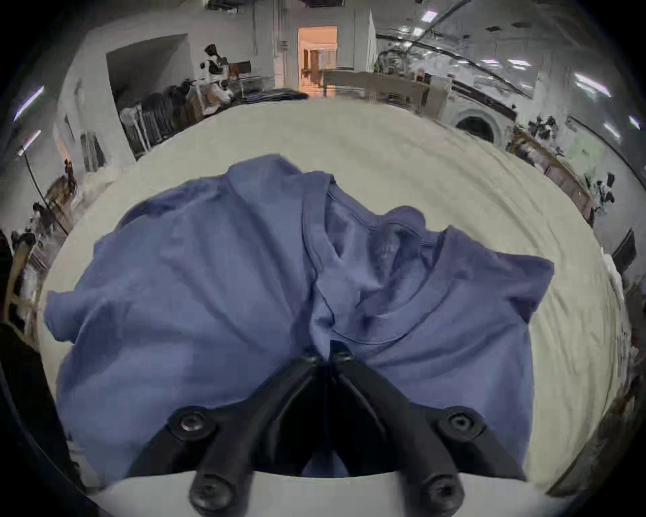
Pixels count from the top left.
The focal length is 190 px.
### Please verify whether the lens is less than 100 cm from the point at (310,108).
Yes

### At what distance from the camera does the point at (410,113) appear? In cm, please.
55.7 cm

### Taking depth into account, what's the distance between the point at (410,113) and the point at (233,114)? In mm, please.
636 mm

